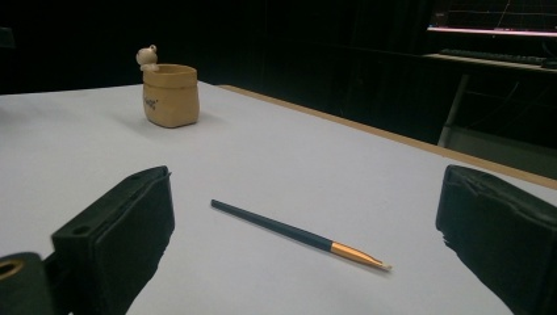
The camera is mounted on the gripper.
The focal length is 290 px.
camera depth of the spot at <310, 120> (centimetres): 50
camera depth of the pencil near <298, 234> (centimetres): 21
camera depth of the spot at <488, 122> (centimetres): 162
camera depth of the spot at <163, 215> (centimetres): 8
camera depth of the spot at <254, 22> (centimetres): 142
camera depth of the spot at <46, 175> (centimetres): 27
